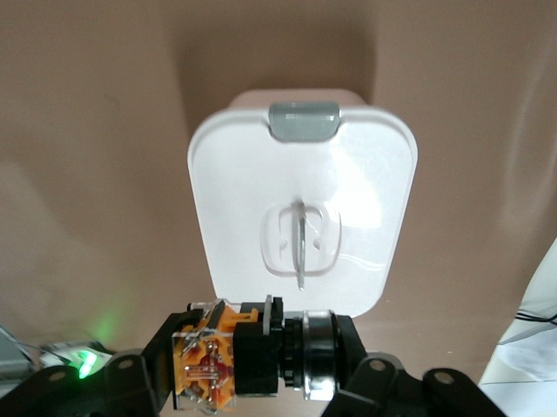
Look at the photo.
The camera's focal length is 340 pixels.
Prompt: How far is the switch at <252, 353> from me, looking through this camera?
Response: 12.4 cm

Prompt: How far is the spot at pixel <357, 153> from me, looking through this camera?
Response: 33.3 cm

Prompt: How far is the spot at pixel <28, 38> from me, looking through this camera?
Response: 41.0 cm

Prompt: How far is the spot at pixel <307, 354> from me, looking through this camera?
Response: 12.7 cm

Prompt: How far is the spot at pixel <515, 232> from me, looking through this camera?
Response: 60.3 cm

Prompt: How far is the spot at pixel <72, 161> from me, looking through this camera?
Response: 51.5 cm

